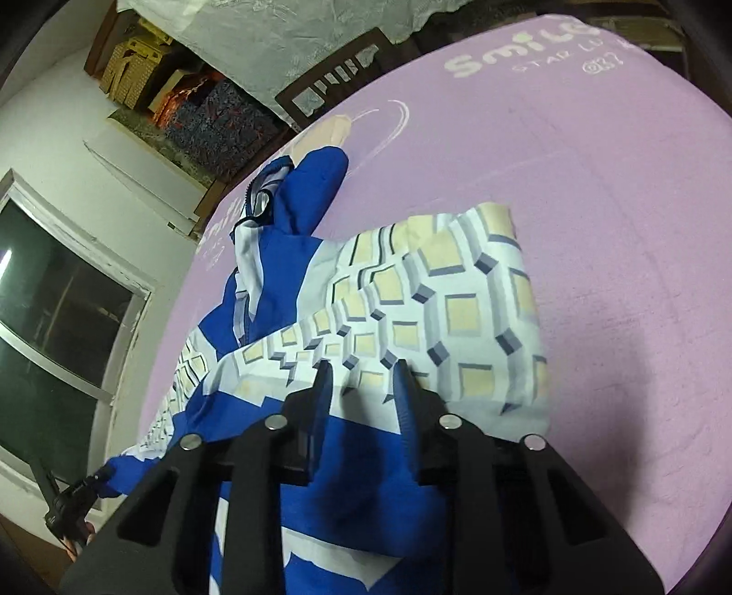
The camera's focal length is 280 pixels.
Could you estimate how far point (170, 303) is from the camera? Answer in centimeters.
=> 109.3 centimeters.
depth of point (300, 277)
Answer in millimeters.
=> 197 millimeters.
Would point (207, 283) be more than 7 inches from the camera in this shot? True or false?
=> True.
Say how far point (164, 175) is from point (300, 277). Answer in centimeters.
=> 142.3 centimeters.
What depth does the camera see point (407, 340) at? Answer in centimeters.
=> 12.5 centimeters.
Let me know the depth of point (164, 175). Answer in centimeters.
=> 106.1 centimeters.
